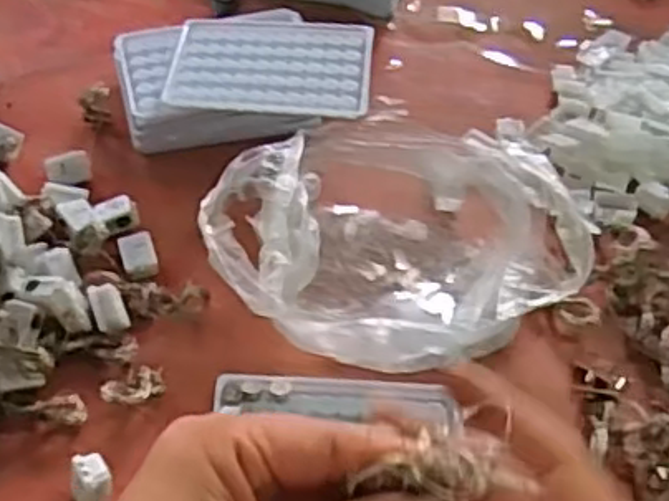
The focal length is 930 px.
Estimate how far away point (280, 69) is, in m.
0.609
